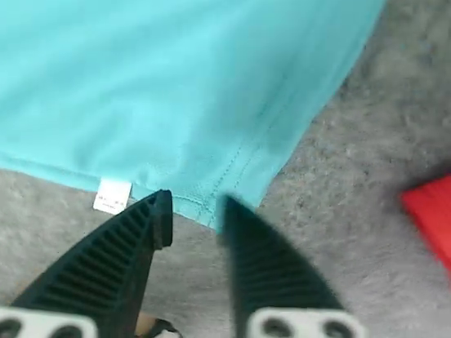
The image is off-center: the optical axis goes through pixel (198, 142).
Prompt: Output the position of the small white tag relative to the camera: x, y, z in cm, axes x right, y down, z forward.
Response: (-4.6, 2.9, 19.8)

